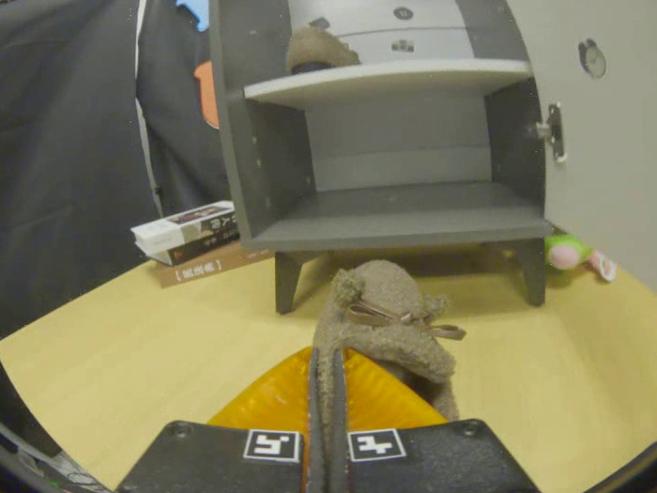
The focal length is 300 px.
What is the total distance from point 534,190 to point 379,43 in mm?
421

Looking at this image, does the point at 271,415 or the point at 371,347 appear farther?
the point at 371,347

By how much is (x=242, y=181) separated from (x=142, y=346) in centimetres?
29.9

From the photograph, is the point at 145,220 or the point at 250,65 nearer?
the point at 250,65

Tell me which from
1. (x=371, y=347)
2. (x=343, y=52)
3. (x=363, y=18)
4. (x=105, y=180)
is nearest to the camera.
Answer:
(x=371, y=347)

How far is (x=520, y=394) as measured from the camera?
0.197 metres

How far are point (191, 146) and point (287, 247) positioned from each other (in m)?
0.750

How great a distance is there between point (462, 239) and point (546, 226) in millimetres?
102

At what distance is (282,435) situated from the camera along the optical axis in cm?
6.8

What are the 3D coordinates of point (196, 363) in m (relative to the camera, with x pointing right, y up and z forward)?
(-0.155, -0.163, 0.311)

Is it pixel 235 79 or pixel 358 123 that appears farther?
pixel 358 123

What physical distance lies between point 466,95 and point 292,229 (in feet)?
1.292

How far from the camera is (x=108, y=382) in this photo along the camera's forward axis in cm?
26.0

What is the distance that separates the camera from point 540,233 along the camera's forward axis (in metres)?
0.266

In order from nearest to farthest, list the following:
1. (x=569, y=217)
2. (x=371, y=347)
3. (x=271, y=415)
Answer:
(x=271, y=415) → (x=371, y=347) → (x=569, y=217)

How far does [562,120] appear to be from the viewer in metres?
0.202

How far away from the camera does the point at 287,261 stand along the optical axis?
391 mm

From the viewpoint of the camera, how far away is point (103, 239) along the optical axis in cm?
78.2

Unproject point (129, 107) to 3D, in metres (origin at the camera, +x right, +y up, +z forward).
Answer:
(-0.704, 0.549, 0.777)

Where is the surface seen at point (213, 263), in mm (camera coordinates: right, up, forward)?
(-232, -42, 581)

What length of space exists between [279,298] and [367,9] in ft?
2.103

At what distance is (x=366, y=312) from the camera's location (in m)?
0.164

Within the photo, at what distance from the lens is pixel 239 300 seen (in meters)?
0.464
